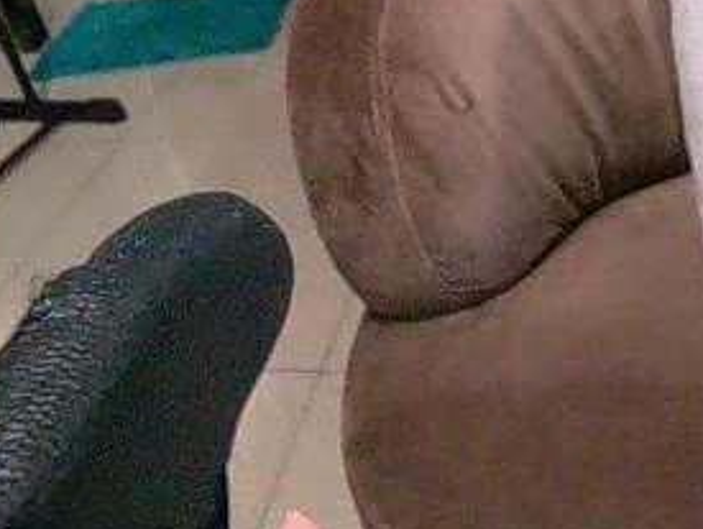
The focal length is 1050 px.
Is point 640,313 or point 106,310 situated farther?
point 640,313

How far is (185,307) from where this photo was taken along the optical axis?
82 millimetres

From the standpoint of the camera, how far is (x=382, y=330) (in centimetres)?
81.7

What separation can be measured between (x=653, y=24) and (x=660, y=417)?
1.103ft

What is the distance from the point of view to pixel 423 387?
2.443ft

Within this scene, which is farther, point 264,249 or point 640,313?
point 640,313

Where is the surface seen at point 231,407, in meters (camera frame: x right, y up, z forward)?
(-0.010, -0.012, 0.092)

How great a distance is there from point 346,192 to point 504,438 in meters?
0.199

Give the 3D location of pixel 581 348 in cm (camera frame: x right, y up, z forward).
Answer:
(15.8, -5.8, 70.7)

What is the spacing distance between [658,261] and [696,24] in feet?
0.982

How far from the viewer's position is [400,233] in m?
0.734

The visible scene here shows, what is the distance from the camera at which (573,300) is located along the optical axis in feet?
2.478

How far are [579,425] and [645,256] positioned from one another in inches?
7.14

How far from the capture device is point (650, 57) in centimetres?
80.7

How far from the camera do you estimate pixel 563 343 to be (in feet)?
2.349

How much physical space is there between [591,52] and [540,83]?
56 millimetres

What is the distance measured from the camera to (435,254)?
746 mm

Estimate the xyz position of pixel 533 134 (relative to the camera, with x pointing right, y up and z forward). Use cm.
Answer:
(13.7, 9.8, 77.0)

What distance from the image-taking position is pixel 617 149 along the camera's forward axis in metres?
0.831

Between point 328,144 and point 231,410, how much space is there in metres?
0.638
